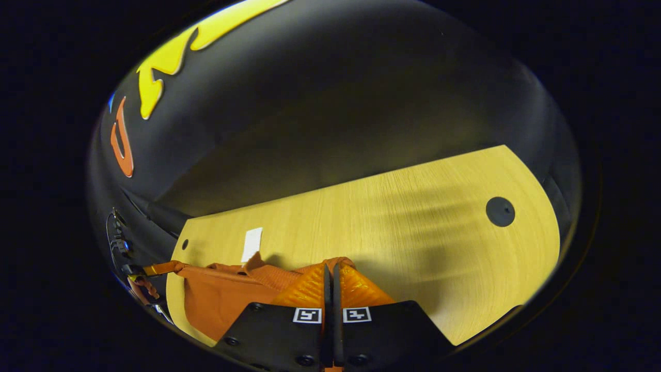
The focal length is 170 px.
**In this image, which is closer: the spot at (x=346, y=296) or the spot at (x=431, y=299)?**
The spot at (x=346, y=296)

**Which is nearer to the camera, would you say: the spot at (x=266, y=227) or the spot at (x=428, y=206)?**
The spot at (x=428, y=206)

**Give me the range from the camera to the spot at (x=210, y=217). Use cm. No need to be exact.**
Around 41 centimeters

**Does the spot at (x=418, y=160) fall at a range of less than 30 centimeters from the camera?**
Yes

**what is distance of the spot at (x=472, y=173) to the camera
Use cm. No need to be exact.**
Around 21 centimeters

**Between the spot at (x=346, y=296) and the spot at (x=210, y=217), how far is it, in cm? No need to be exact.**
Around 51 centimeters

